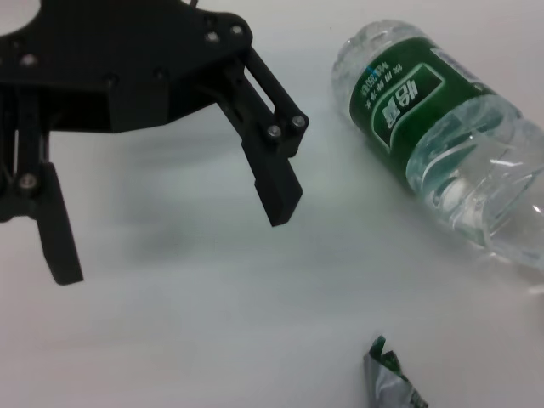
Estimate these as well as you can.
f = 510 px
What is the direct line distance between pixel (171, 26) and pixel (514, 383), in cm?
Approximately 19 cm.

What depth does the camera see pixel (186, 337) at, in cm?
That's 23 cm.

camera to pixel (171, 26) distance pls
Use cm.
I'd say 17 cm.

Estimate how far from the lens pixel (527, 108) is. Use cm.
Depth: 33 cm.

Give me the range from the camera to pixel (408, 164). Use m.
I'd say 0.25 m.

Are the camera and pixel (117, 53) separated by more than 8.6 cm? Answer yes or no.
Yes

